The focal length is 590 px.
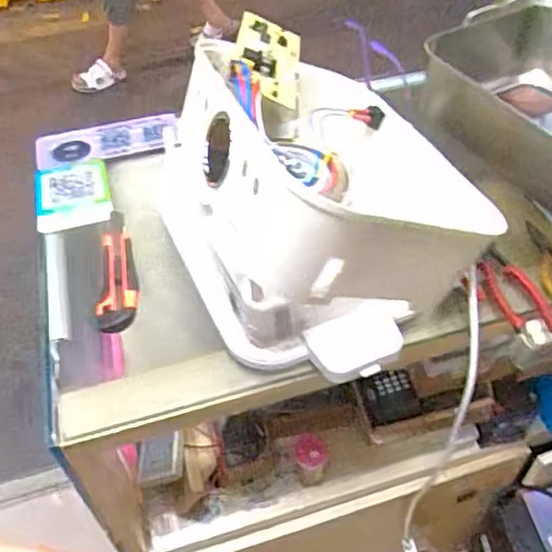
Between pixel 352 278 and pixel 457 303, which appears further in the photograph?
pixel 457 303

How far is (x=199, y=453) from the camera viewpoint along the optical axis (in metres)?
0.83

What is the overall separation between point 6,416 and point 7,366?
0.16 metres

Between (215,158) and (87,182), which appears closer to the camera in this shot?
(215,158)

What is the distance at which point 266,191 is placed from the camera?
0.47 metres

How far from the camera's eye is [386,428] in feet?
2.60

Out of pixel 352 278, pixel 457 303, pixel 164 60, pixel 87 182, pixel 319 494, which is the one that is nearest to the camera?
pixel 352 278

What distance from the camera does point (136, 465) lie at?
0.81 m

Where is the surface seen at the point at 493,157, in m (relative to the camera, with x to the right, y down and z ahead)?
(0.286, -0.156, 0.774)

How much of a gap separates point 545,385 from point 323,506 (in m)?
0.36

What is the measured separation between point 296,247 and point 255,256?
0.171 feet

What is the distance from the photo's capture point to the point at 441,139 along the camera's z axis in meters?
0.78

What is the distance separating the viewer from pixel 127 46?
2.63 m

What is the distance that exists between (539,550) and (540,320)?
1.676ft

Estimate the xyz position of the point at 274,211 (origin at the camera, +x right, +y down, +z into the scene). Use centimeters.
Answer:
(-0.1, -5.1, 46.3)

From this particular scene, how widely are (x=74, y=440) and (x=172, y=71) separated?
98.64 inches

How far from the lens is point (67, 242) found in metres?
0.70

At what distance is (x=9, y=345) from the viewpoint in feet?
5.98

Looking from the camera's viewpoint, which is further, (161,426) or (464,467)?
(464,467)

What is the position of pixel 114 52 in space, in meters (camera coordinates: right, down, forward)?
(-0.744, -1.031, 2.713)

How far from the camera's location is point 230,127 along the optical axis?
524mm

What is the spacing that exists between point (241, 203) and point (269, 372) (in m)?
0.16

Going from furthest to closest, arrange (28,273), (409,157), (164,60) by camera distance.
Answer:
(164,60) → (28,273) → (409,157)
